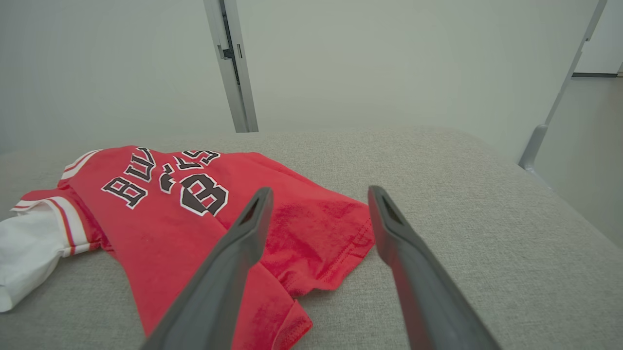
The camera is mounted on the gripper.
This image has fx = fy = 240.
how far between the red hem near 346,261 and the spot at pixel 171,247
A rough figure will do.
Answer: 6 in
how far between the spot at pixel 506,192 and the spot at pixel 502,21
A rough figure will do.
Answer: 23 in
how far between the spot at pixel 227,208 and the spot at pixel 41,206
A rough figure will do.
Answer: 7 in
how far between the spot at pixel 425,232 and the spot at pixel 111,75
A rough figure will do.
Answer: 36 in
What depth does the camera see the red hem near 346,261 at? A rough figure will do.
Answer: 8 in
Camera distance of the spot at pixel 227,208? A rough figure will do.
Answer: 9 in
Let me know the depth of the spot at pixel 41,206. A rough figure will do.
Answer: 8 in
